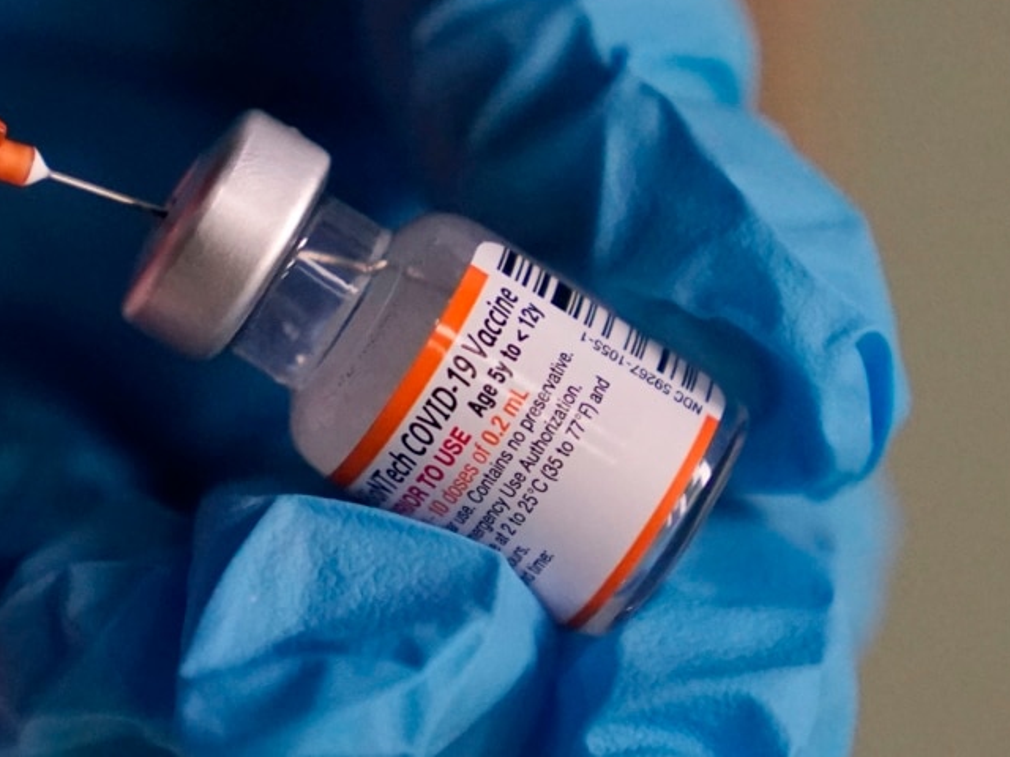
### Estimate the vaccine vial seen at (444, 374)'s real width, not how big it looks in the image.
16 mm

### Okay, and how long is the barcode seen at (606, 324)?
14 mm

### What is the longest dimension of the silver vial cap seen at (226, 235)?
14 mm

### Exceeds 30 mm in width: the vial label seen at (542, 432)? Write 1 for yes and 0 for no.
0

